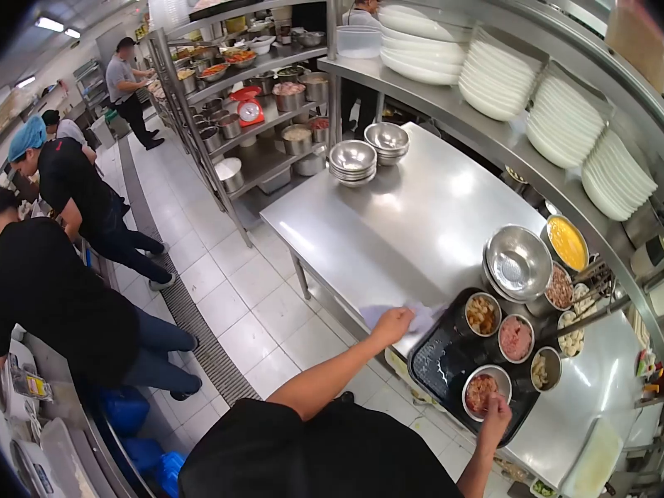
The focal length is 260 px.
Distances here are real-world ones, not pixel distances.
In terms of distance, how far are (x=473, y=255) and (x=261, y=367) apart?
133.3 centimetres

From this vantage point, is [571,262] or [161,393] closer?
[571,262]

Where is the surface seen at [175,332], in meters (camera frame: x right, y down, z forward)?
(-0.930, 0.484, 1.245)

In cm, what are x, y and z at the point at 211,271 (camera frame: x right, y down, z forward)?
(-87.3, 15.4, 171.2)

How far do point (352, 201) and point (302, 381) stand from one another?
65.5 centimetres

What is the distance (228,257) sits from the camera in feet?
5.730

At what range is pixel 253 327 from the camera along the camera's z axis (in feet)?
5.027

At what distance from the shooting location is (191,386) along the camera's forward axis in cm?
124.9

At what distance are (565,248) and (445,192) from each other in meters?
0.566

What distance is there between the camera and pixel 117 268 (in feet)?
5.777

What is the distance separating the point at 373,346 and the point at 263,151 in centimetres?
149.0

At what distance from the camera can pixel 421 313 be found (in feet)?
1.916

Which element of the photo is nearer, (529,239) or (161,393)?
(529,239)

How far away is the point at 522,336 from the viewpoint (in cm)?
53.0

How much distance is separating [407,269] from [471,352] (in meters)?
0.358

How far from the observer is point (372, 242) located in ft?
2.866

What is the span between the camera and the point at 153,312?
59.16 inches

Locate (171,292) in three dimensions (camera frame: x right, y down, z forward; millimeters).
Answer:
(-1239, 320, 1669)

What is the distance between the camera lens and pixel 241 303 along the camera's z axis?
5.212ft

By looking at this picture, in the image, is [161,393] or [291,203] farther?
[161,393]

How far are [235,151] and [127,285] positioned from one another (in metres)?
1.408
